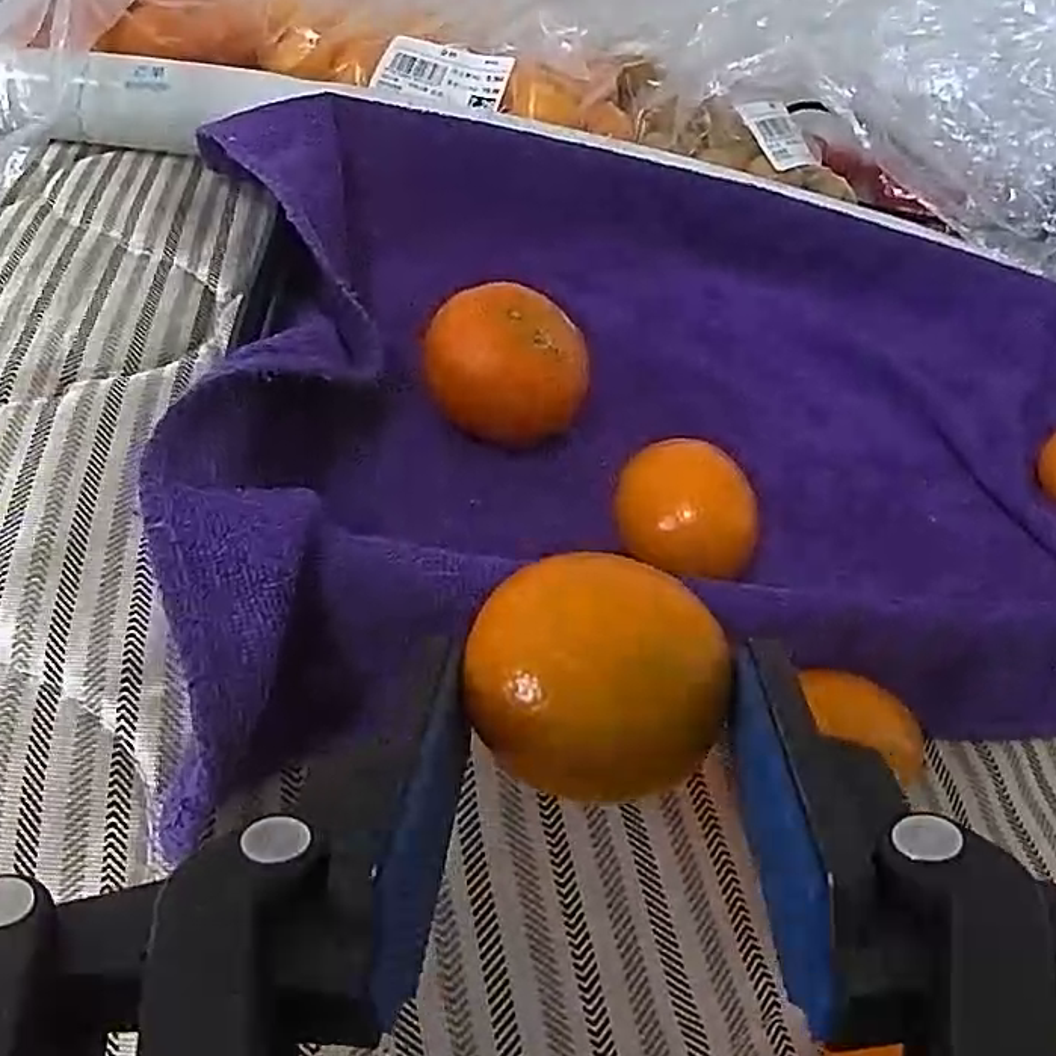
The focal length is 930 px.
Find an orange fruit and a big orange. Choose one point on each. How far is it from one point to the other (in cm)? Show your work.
Orange fruit: at (591, 662), depth ≈ 10.4 cm
Big orange: at (683, 506), depth ≈ 19.8 cm
Gap across the image ≈ 2.1 cm
Depth gap = 19.8 − 10.4 = 9.4 cm
Distance = √(gap across the image² + depth gap²) = √(2.1² + 9.4²) = 9.6 cm
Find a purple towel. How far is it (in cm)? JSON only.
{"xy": [884, 382], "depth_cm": 30.9}
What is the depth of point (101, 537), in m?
0.175
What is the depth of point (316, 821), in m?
0.079
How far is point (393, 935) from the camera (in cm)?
7.0
